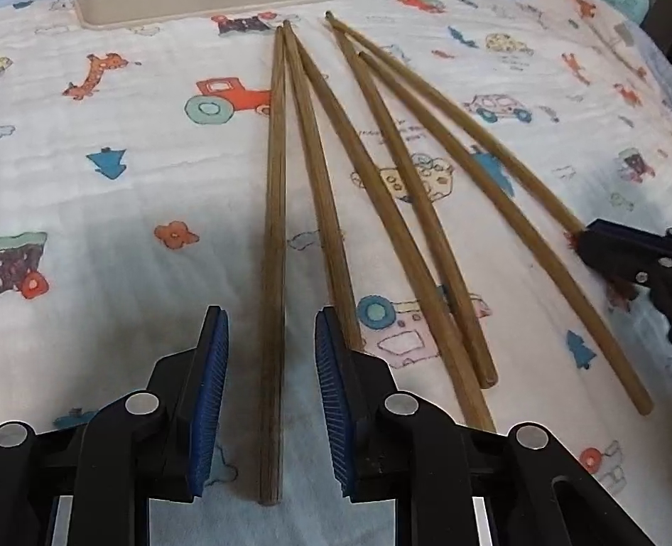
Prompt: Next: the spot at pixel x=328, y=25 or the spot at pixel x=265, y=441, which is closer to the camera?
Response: The spot at pixel x=265, y=441

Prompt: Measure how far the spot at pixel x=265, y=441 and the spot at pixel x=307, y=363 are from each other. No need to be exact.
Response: 3 cm

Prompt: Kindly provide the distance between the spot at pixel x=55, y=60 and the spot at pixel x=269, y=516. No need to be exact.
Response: 23 cm

